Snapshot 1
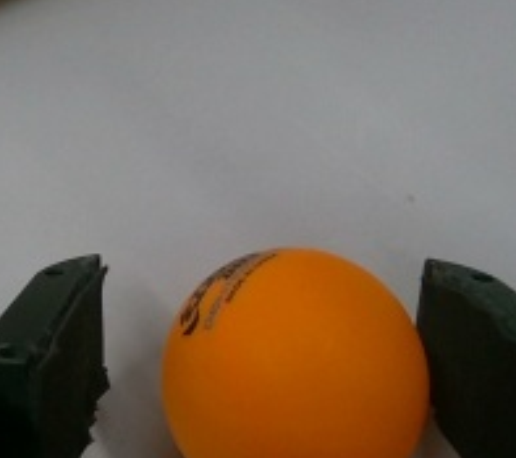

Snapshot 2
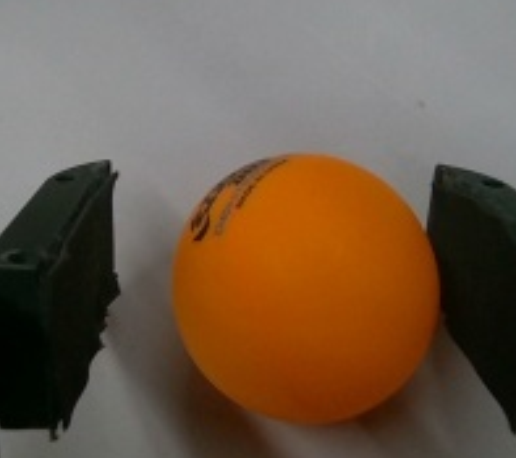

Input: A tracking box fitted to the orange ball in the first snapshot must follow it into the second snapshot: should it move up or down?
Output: up
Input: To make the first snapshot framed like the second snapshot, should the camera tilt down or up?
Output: down
